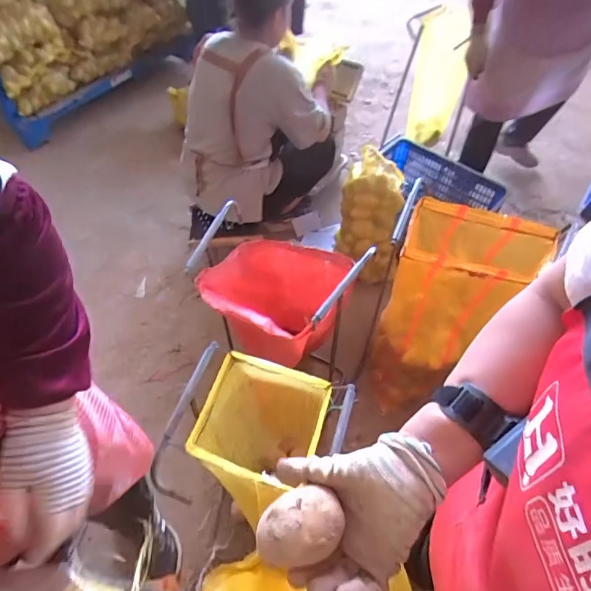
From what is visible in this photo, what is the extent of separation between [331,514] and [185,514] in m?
0.996

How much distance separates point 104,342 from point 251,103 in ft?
3.085

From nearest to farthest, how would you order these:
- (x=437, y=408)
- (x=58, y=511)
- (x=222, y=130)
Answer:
(x=437, y=408)
(x=58, y=511)
(x=222, y=130)

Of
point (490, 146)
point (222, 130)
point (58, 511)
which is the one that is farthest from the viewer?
point (490, 146)

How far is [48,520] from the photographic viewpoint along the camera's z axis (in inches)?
17.25

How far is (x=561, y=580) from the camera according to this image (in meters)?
0.245

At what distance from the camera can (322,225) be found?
1.793m

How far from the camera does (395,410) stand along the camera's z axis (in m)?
1.298

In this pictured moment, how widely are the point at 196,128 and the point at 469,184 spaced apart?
39.68 inches

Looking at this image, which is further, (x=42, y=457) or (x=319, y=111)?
(x=319, y=111)

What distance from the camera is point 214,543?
1172 millimetres

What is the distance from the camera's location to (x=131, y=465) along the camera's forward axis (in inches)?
30.53

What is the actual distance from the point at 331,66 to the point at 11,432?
4.624ft

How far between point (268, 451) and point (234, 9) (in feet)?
3.727

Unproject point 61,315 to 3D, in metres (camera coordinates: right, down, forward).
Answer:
(-0.264, 0.023, 0.474)

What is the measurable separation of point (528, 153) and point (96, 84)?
6.526 feet

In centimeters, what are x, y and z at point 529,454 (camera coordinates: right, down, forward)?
(16.1, 10.9, 28.9)

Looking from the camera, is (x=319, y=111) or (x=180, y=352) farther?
(x=180, y=352)

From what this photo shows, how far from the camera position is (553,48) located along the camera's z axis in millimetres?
1291

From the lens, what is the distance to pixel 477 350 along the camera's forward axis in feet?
1.340

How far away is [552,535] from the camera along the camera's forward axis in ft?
0.834

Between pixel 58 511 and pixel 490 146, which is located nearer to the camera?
pixel 58 511

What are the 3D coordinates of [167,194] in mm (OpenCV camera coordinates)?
(-520, -413, 1716)
